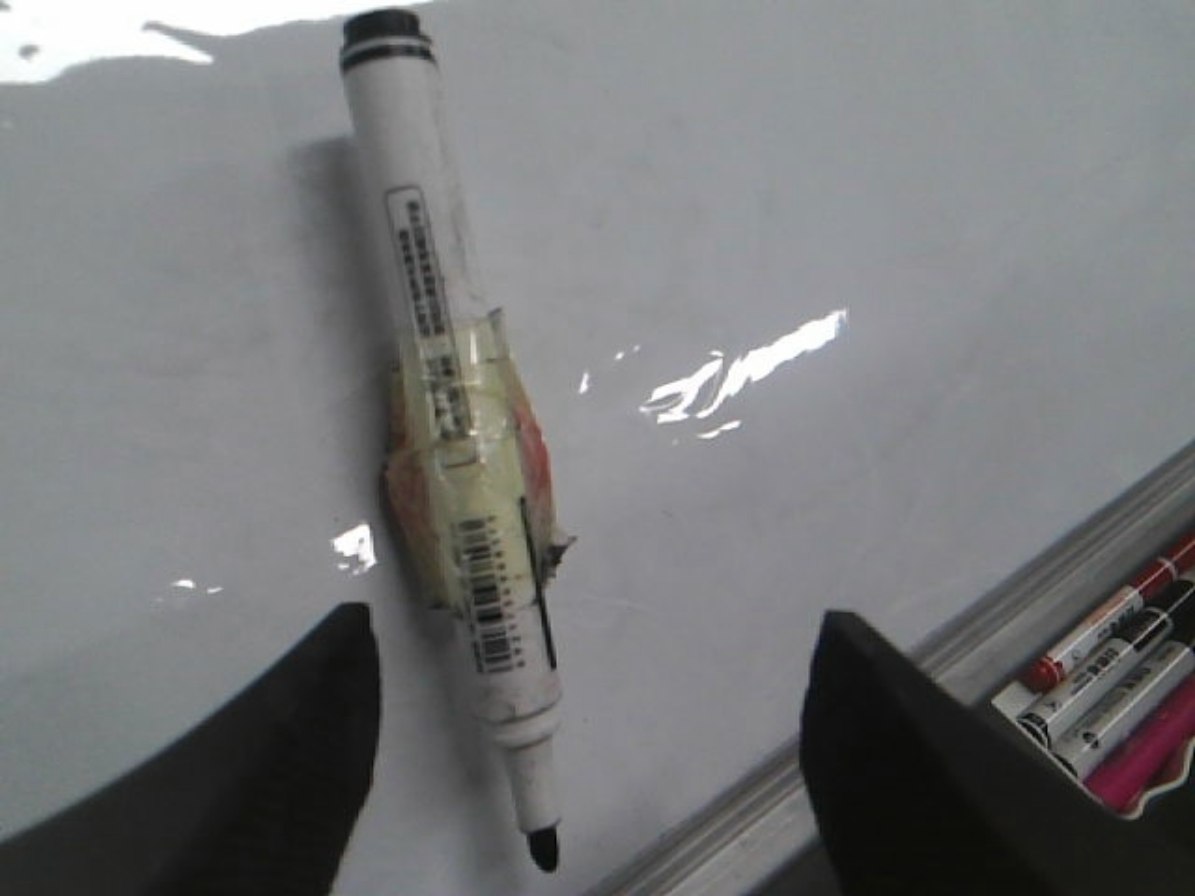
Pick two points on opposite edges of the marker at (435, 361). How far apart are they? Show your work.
Real span ≈ 13.3 cm
Endpoints: (345, 42), (554, 780)
Apparent span = √((554 − 345)² + (780 − 42)²) = 767 px
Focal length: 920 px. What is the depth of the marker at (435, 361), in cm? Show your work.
Distance from the camera = focal length × real span / apparent span = 920 × 13.3 / 767 = 16.0 cm
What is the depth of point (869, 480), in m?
0.223
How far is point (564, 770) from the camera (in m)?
0.178
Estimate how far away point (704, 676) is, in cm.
19.5
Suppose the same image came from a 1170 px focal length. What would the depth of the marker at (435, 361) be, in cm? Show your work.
Distance from the camera = focal length × real span / apparent span = 1170 × 13.3 / 767 = 20.3 cm
